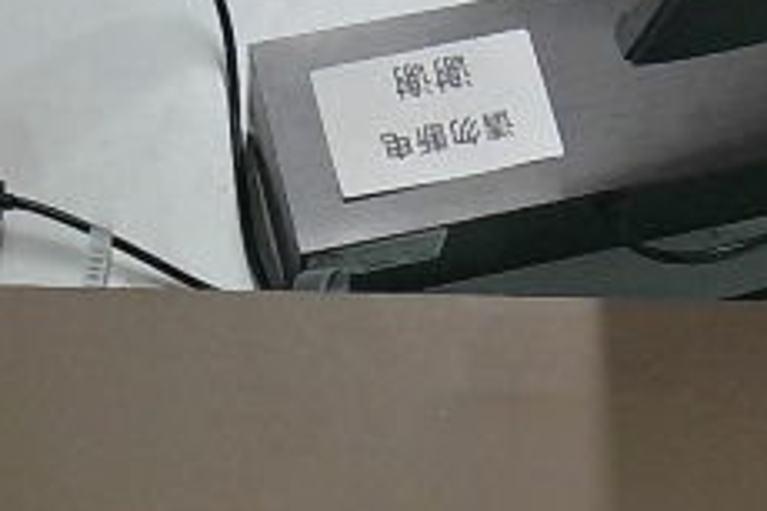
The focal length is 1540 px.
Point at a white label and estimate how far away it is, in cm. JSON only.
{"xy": [438, 115], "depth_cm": 53.6}
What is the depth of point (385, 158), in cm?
53.1
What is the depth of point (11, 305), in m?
0.476
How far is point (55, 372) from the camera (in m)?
0.472
